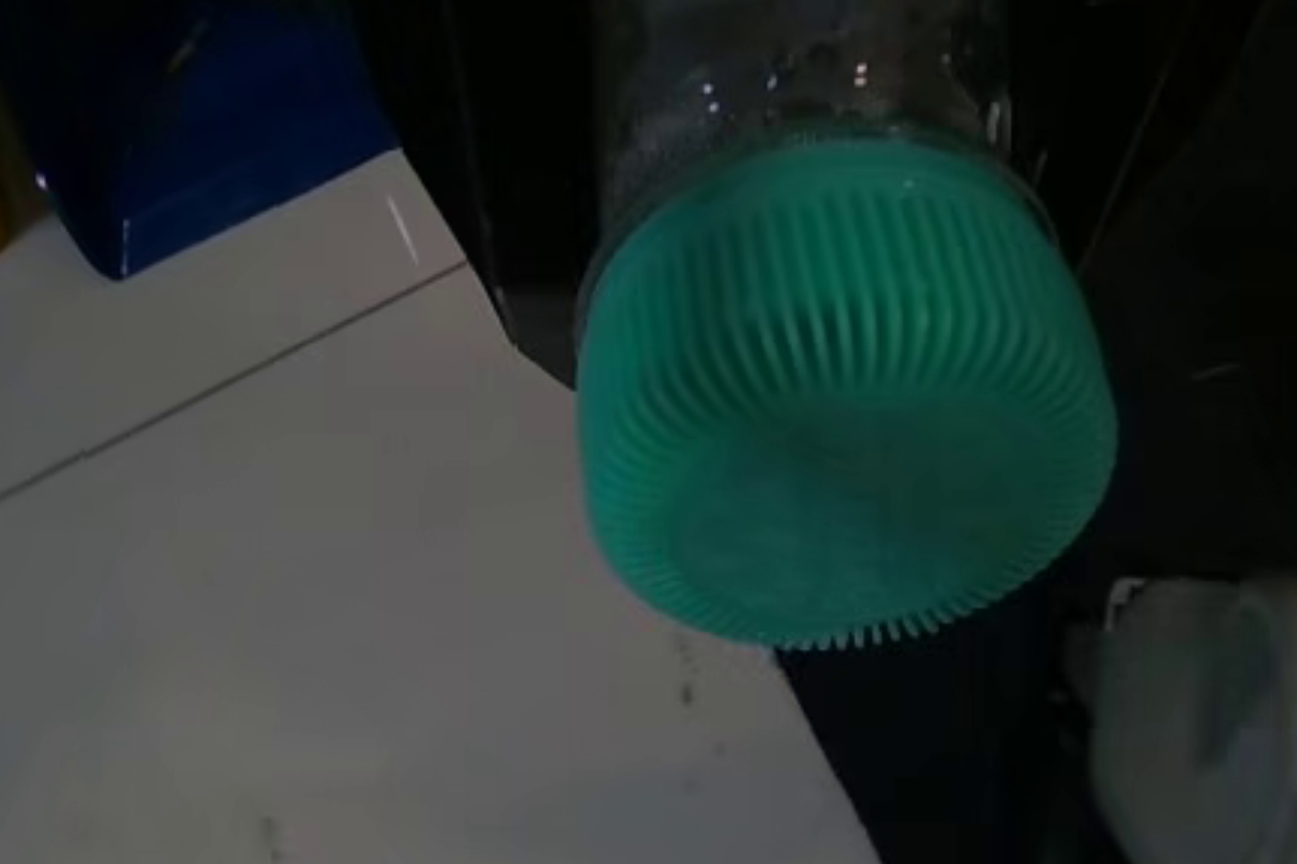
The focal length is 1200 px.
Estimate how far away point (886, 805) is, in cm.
58.4
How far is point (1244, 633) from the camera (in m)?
0.276
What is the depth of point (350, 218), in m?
0.728
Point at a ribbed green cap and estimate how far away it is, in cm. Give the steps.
Location: (853, 425)
Endpoints: (582, 439), (1097, 343)
Span in the image = sqrt((1097 - 582)**2 + (439 - 343)**2) = 524 px
Actual span ~ 3.0 cm
Distance from the camera = focal length * actual span / span in the image = 1200 * 3.0 / 524 = 6.9 cm
